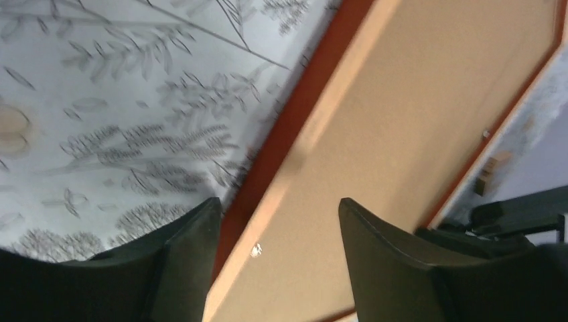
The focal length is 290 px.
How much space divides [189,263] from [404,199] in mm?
252

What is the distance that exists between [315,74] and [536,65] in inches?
13.22

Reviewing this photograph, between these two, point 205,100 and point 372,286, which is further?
point 205,100

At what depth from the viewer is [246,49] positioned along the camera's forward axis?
4.72 inches

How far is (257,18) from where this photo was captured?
11.5 cm

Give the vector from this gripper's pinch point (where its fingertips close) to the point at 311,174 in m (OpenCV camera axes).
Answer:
(0.019, -0.013, 0.030)

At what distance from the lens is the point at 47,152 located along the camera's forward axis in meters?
0.096

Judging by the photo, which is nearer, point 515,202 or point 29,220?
point 29,220

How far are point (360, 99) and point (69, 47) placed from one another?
13.9 cm

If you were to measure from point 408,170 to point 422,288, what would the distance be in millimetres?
219

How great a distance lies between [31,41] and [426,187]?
1.100 feet

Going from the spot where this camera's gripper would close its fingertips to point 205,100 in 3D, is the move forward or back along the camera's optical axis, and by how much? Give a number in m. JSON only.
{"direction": "back", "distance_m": 0.029}

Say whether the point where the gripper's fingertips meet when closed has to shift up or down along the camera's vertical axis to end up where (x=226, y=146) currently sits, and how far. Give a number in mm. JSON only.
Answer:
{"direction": "up", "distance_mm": 27}

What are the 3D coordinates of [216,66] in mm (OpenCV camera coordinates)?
(-28, -39, 116)

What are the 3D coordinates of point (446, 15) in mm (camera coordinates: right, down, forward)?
(104, -96, 183)

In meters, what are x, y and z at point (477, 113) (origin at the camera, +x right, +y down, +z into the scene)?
(0.198, -0.053, 0.295)

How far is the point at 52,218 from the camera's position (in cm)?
10.7

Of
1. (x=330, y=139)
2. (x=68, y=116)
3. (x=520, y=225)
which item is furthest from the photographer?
(x=520, y=225)

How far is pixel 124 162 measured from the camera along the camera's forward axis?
0.113 metres

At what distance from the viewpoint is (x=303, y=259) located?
22.8 cm

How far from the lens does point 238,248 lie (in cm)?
15.4

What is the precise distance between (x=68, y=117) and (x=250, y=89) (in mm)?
69

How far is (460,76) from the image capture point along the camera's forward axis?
0.232m

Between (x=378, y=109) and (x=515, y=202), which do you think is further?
(x=515, y=202)

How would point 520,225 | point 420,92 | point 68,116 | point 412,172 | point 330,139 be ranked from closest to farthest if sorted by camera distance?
point 68,116, point 330,139, point 420,92, point 412,172, point 520,225

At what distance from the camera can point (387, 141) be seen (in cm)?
21.3

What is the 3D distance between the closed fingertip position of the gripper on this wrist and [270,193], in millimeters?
7
